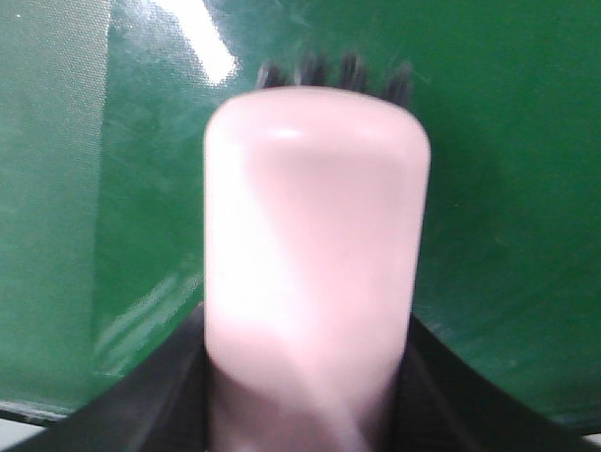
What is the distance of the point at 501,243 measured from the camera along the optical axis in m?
0.22

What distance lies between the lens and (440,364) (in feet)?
0.30

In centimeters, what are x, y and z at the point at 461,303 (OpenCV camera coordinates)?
(7.5, 3.6, 22.9)

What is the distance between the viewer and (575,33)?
0.19 meters

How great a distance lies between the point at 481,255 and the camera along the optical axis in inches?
8.67

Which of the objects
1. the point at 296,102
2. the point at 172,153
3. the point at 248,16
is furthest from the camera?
the point at 172,153

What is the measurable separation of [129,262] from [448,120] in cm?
16.2

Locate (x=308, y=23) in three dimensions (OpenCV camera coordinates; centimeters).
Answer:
(0.3, -8.2, 19.6)

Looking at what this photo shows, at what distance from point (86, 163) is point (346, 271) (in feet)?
0.58

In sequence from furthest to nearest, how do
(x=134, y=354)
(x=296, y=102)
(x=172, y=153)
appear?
(x=134, y=354)
(x=172, y=153)
(x=296, y=102)

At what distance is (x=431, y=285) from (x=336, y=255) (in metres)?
0.15

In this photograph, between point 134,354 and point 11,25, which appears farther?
point 134,354

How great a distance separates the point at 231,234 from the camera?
8.9 cm

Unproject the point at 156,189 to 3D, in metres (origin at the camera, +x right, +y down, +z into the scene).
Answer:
(-0.067, -0.017, 0.226)

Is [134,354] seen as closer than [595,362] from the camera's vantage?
No

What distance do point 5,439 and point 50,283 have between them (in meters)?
0.10

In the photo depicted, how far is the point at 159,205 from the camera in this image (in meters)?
0.23

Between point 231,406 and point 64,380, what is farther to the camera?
point 64,380

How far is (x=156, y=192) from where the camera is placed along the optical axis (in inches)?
8.92

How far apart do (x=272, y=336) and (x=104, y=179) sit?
0.17m

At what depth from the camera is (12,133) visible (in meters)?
0.22

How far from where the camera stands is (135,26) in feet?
0.67
